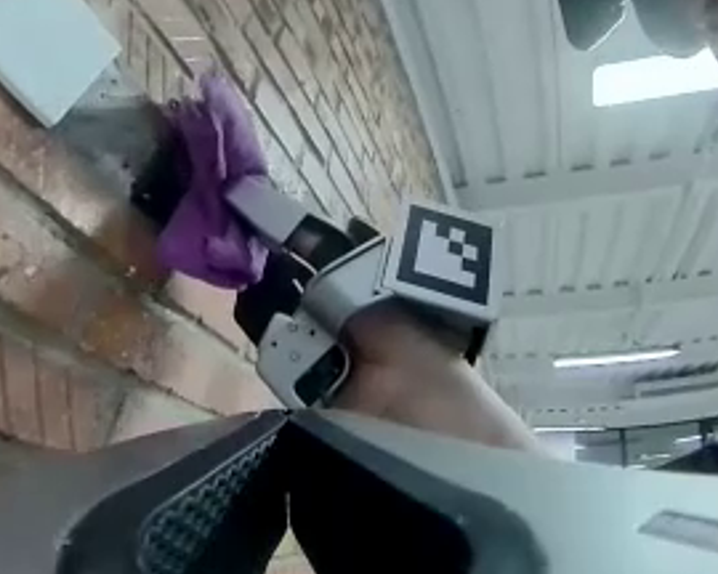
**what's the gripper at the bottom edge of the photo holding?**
nothing that i can see

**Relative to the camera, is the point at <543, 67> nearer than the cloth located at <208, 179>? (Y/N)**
N

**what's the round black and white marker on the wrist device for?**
not sure, but the marker is square, not round

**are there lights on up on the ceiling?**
yes, there are

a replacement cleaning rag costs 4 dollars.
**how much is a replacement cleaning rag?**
4 dollars

